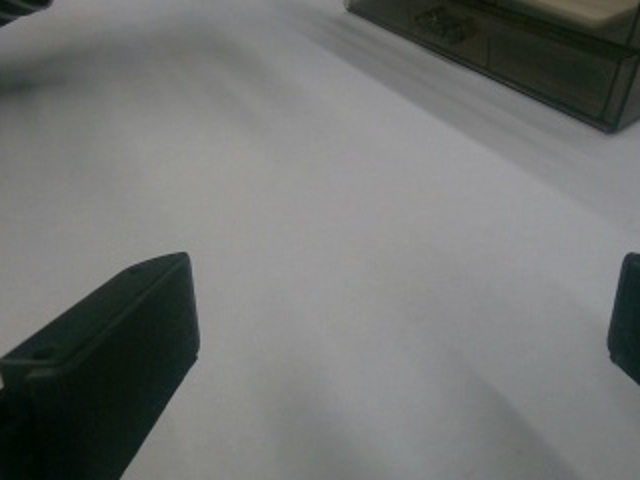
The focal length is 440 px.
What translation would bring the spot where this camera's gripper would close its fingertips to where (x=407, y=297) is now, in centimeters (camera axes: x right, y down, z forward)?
(1.2, 1.3, 3.9)

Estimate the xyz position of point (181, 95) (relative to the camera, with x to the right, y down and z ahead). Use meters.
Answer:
(-0.088, -0.093, 0.286)

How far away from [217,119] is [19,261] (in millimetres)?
121

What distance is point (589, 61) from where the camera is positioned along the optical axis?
7.06 inches

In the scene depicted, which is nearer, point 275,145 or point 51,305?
point 51,305

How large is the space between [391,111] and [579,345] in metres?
0.152

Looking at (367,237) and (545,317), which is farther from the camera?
(367,237)

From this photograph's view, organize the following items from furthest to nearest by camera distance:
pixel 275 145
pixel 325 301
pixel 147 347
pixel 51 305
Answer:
pixel 275 145
pixel 51 305
pixel 325 301
pixel 147 347

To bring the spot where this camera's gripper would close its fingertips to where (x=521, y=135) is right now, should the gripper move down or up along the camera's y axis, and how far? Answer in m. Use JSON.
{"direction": "up", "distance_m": 0.056}

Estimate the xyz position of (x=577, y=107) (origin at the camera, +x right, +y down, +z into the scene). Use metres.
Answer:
(0.121, -0.063, 0.195)

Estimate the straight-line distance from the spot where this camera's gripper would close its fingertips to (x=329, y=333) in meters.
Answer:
0.045

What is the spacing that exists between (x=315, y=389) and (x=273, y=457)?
0.072 ft

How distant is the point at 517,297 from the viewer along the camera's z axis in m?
0.142

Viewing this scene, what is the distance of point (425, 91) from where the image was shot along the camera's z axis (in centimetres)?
24.0

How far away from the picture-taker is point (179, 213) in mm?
203

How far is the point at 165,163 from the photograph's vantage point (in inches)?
9.20

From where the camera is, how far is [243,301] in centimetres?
16.2

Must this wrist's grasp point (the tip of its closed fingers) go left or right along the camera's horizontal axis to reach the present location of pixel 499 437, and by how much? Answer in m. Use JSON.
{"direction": "right", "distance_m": 0.030}

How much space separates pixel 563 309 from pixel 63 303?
7.20 inches

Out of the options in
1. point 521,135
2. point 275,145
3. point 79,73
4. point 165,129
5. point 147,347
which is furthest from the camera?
point 79,73

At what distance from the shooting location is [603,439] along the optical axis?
0.108 metres

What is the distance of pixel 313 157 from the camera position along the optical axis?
216 millimetres

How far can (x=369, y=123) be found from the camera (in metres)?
0.228

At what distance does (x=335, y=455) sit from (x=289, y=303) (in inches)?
2.17

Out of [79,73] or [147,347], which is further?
[79,73]

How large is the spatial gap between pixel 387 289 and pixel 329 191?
6.1 cm

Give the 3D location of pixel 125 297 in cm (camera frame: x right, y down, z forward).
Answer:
(-2.9, 0.8, 6.7)
